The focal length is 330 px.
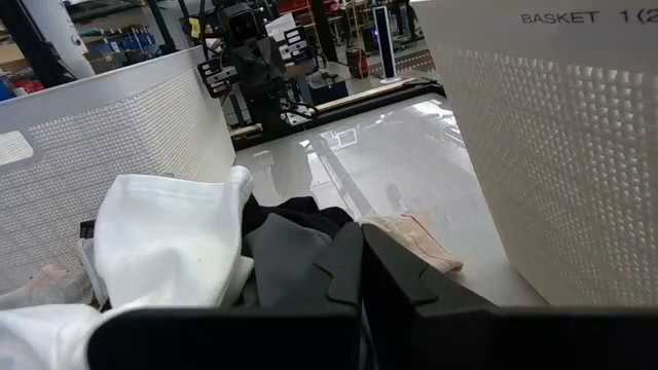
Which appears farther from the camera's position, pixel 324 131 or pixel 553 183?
pixel 324 131

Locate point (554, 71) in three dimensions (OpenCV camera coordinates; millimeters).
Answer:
(82, -40, 120)

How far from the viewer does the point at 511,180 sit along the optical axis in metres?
0.20

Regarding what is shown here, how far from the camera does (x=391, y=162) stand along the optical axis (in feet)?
1.60

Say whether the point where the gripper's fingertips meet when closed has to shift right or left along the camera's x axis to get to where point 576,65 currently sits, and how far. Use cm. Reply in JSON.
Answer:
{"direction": "right", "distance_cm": 7.2}

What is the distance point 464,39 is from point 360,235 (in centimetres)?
13.0

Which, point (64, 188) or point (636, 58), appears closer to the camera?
point (636, 58)

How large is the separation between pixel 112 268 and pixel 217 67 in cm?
40.1

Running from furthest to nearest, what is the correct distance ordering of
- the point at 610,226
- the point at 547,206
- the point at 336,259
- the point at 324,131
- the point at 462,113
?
1. the point at 324,131
2. the point at 462,113
3. the point at 547,206
4. the point at 610,226
5. the point at 336,259

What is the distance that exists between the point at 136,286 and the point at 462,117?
0.23 metres

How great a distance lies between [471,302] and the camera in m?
0.06

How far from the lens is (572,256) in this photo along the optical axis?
0.18m

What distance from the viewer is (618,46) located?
0.302 feet

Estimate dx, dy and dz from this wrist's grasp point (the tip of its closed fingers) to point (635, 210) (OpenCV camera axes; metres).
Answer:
(0.100, -0.009, 0.009)

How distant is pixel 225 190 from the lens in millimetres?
216

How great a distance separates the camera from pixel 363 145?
0.57 metres

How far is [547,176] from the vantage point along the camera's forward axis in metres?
0.16

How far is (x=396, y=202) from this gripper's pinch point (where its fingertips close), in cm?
29.5

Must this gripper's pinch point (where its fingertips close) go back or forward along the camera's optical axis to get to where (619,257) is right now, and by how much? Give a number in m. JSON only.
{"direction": "forward", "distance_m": 0.032}

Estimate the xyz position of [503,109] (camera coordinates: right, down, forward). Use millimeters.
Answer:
(89, -37, 168)

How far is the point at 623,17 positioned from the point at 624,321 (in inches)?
3.58

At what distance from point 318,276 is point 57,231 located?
430mm

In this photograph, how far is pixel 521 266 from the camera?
0.26 metres

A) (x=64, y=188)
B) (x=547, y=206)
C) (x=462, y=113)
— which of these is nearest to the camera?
(x=547, y=206)

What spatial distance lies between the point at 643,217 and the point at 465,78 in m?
0.11

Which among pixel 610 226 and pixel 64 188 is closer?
pixel 610 226

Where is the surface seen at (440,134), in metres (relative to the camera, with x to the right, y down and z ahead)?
(0.182, -0.079, 0.538)
